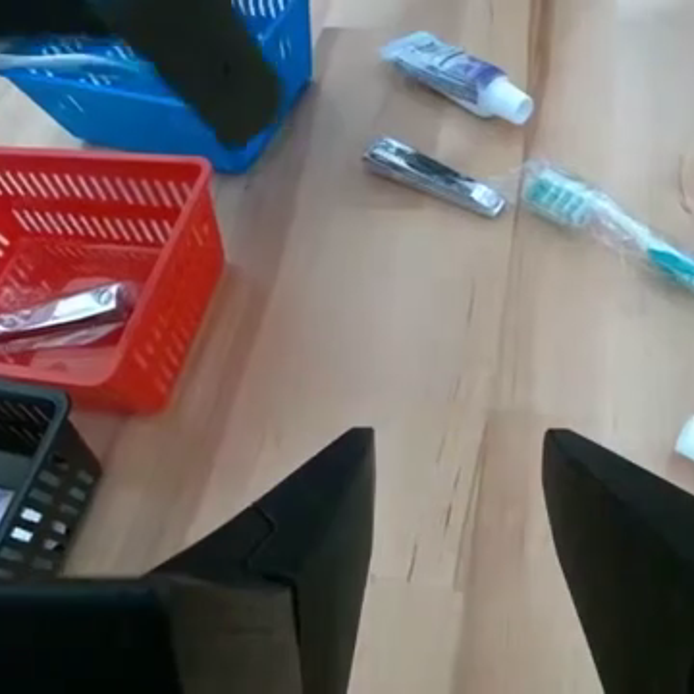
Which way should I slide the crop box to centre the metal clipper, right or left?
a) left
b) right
a
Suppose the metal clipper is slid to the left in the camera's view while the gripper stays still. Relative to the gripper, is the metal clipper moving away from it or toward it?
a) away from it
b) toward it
a
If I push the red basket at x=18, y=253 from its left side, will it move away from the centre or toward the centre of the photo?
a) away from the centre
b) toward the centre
b
